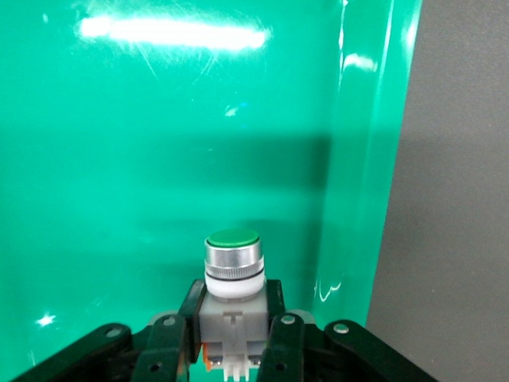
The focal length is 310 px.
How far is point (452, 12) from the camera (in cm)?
15.4
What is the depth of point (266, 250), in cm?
19.2
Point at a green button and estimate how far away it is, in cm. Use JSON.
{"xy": [228, 238], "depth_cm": 14.7}
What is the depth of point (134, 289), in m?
0.200
